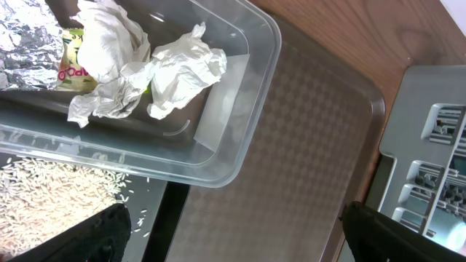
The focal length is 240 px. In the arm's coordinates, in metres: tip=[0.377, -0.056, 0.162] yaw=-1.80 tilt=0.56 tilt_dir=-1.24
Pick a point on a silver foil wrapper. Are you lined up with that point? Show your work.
Silver foil wrapper: pixel (31, 44)
Where the gripper would land: (173, 157)
Offset right in the picture ≈ -0.089 m
Offset up in the picture ≈ 0.082 m
Picture right, in the arm's axes = (cos(yaw), sin(yaw)) = (cos(-1.80), sin(-1.80)) = (-0.227, -0.974)
Picture up, in the arm's axes = (-sin(yaw), cos(yaw)) = (0.974, -0.227)
Move = offset right · picture right + offset up · picture up = -0.089 · (-0.227, -0.974) + 0.082 · (0.974, -0.227) = (0.100, 0.068) m
Target = tip + move = (0.377, -0.056) + (0.100, 0.068) = (0.477, 0.012) m
Distance to move = √(0.100² + 0.068²) = 0.121 m
Lined up (within 0.02 m)? 0.121 ≥ 0.02, so no
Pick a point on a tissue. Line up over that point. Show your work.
Tissue: pixel (190, 65)
Where the gripper would land: (173, 157)
Offset right in the picture ≈ 0.018 m
Offset up in the picture ≈ 0.069 m
Picture right, in the arm's axes = (cos(yaw), sin(yaw)) = (cos(-1.80), sin(-1.80)) = (-0.227, -0.974)
Picture up, in the arm's axes = (-sin(yaw), cos(yaw)) = (0.974, -0.227)
Move = offset right · picture right + offset up · picture up = 0.018 · (-0.227, -0.974) + 0.069 · (0.974, -0.227) = (0.063, -0.033) m
Target = tip + move = (0.377, -0.056) + (0.063, -0.033) = (0.440, -0.089) m
Distance to move = √(0.063² + (-0.033)²) = 0.071 m
Lined up already (within 0.02 m)? 0.071 ≥ 0.02, so no
